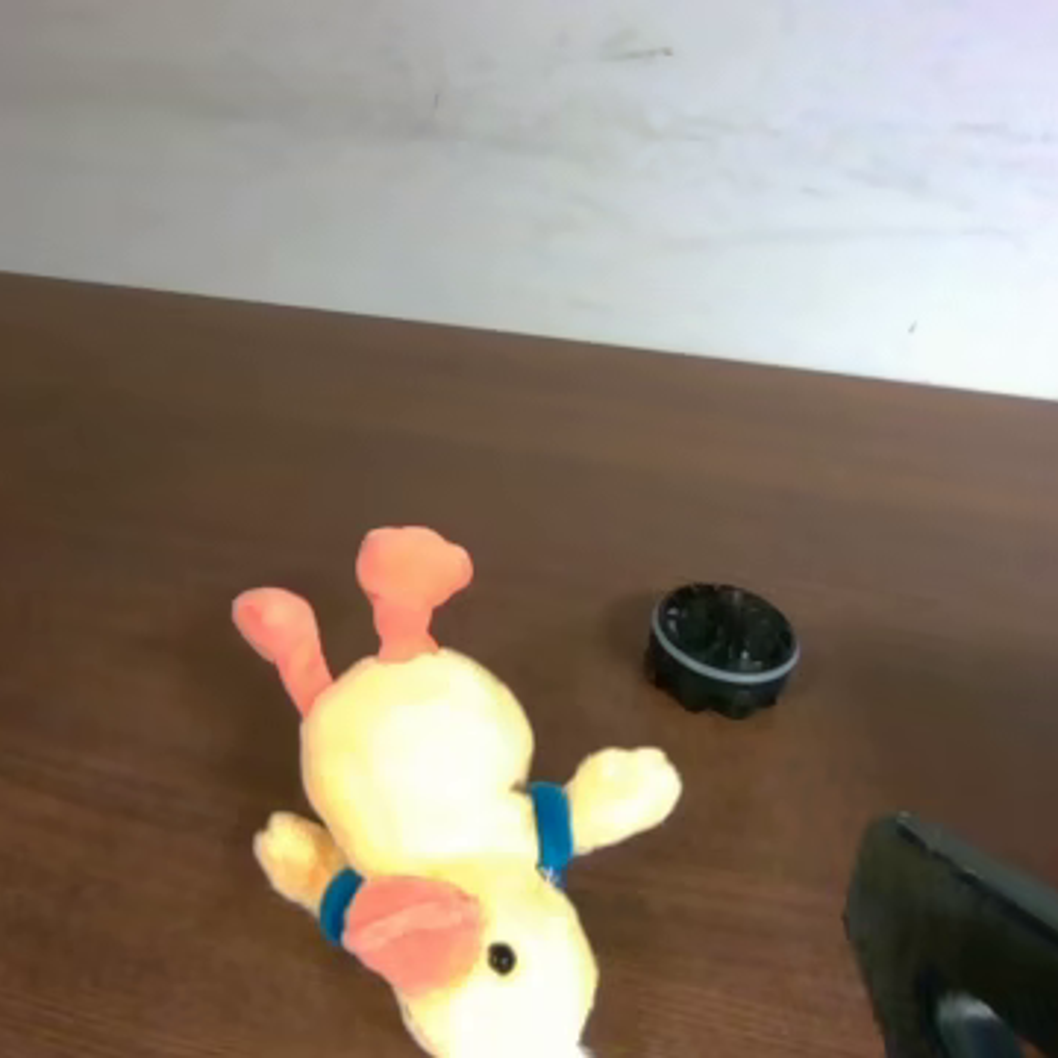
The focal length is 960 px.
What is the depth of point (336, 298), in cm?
64.2
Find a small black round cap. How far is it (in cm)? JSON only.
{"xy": [727, 650], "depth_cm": 35.2}
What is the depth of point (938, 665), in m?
0.37
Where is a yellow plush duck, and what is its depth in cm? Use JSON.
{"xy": [424, 877], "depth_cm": 23.7}
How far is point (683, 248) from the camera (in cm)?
57.3
